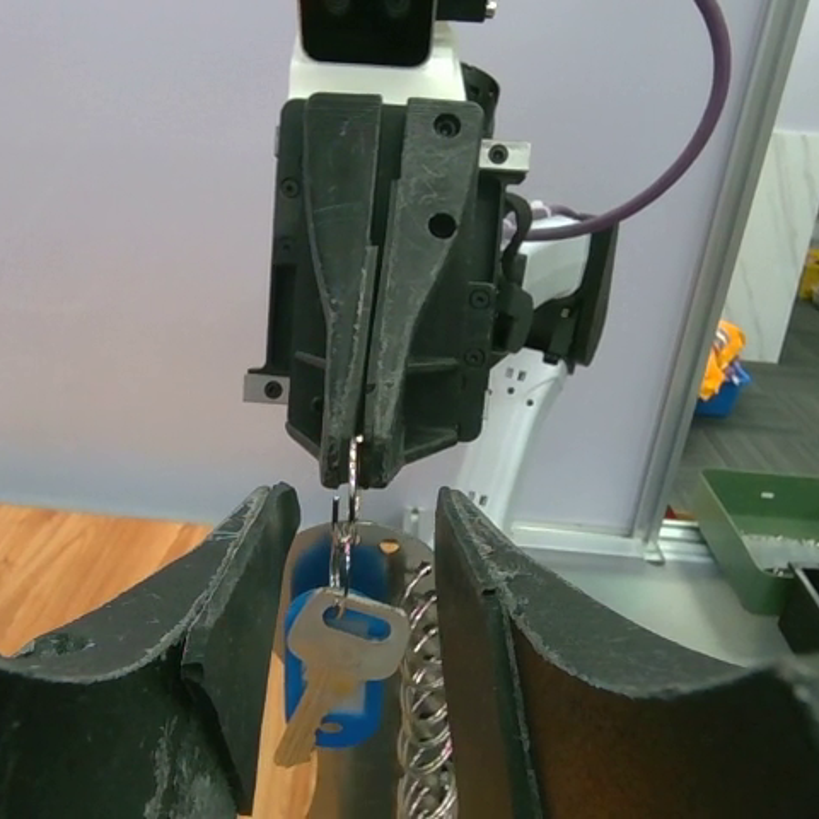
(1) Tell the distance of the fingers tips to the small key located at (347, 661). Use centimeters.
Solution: 3.1 centimeters away.
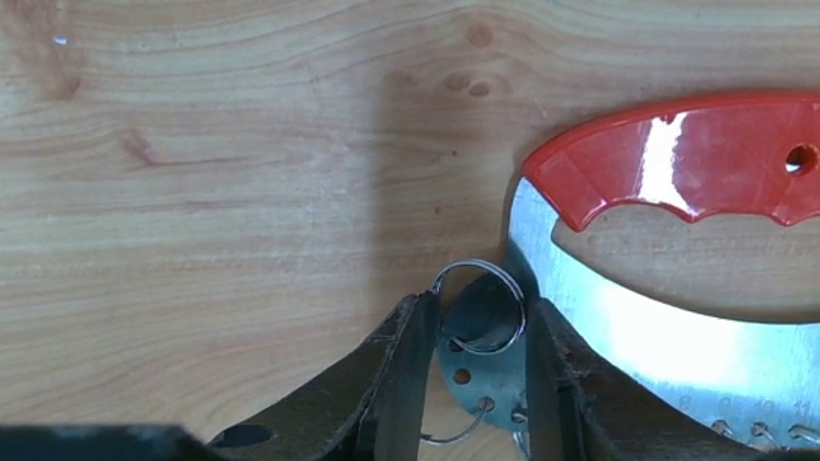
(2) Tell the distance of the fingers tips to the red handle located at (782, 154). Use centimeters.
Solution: 7.6 centimeters away.
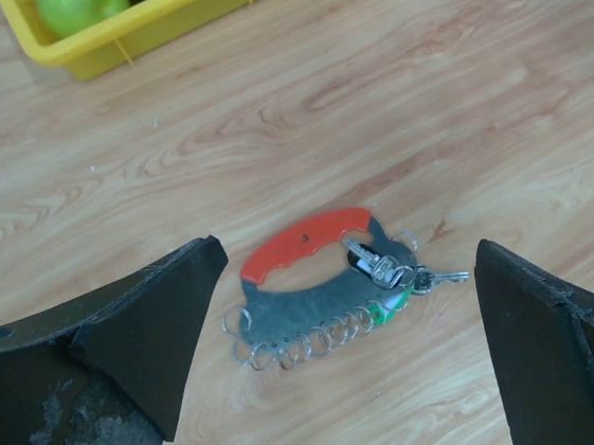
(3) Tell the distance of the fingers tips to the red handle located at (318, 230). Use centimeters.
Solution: 23.4 centimeters away.
